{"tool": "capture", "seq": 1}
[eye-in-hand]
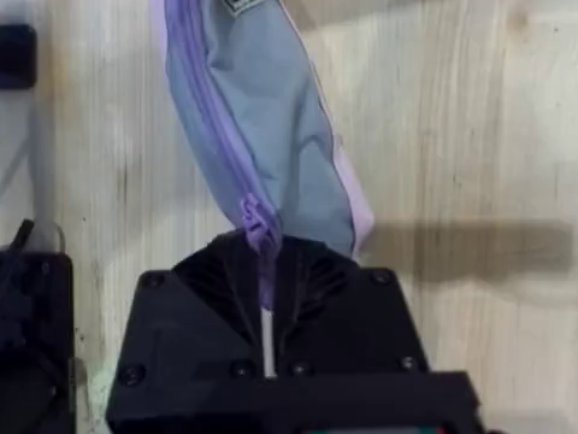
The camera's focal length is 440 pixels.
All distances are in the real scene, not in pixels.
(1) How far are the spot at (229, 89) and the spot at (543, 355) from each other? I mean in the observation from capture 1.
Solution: 23 cm
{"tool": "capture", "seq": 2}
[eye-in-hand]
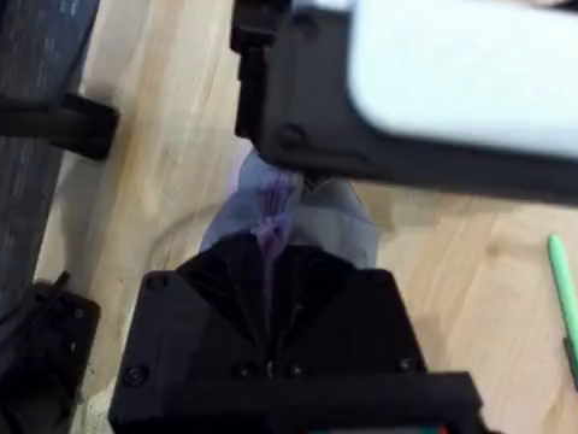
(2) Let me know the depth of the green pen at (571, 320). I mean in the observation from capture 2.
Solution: 35 cm
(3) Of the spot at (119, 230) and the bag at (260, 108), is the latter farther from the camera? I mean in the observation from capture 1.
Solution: No
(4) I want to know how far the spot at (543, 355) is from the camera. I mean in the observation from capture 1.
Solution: 27 cm
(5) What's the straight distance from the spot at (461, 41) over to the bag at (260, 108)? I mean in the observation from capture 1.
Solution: 13 cm
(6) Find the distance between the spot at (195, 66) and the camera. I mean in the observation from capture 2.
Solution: 36 cm
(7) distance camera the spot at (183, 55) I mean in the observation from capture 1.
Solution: 21 cm
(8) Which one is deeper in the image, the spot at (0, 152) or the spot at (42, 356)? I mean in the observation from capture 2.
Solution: The spot at (0, 152)
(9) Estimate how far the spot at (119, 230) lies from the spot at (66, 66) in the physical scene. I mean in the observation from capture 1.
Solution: 13 cm
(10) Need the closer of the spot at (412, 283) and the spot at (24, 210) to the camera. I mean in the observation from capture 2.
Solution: The spot at (412, 283)
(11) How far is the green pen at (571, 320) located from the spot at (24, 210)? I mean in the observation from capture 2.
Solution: 140 cm
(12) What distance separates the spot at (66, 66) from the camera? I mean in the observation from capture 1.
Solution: 31 cm
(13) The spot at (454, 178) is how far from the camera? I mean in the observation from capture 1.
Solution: 27 cm
